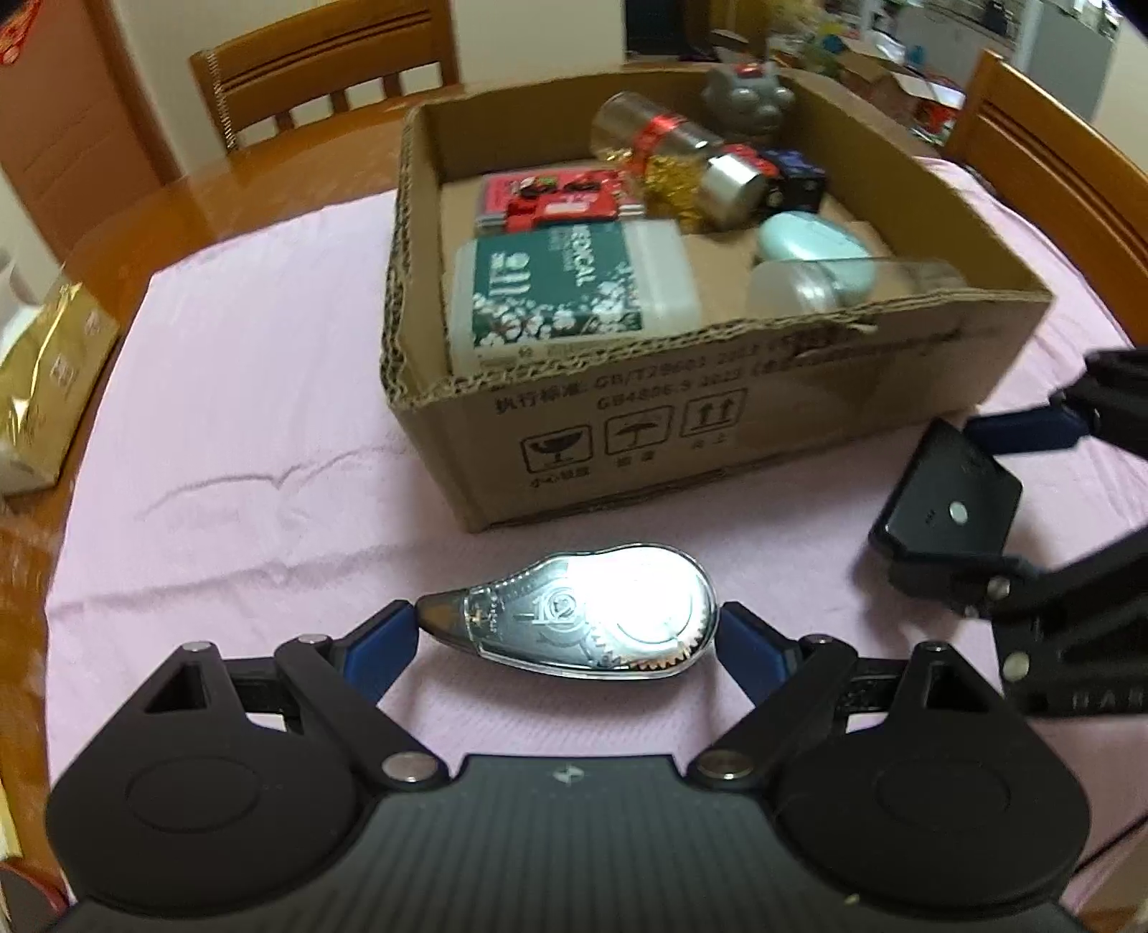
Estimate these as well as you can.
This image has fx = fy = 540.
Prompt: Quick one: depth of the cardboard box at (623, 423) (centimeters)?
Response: Roughly 14.9 cm from the viewpoint.

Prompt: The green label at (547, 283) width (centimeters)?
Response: Probably around 5.4 cm.

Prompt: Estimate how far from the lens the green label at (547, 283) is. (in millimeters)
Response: It's 170 mm away.

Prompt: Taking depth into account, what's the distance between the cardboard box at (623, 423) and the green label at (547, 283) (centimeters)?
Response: It comes to 5.8 cm.

